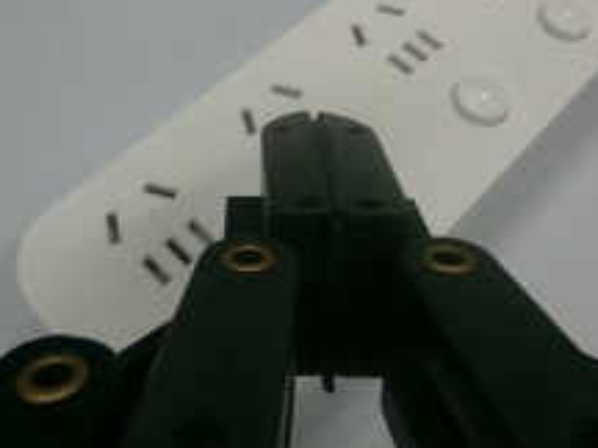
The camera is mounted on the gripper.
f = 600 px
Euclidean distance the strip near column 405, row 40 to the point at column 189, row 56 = 72 millimeters
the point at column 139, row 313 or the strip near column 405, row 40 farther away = The strip near column 405, row 40
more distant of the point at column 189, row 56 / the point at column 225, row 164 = The point at column 189, row 56
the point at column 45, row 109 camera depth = 182 millimeters
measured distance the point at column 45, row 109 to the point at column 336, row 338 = 135 millimeters
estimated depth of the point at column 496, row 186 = 157 millimeters
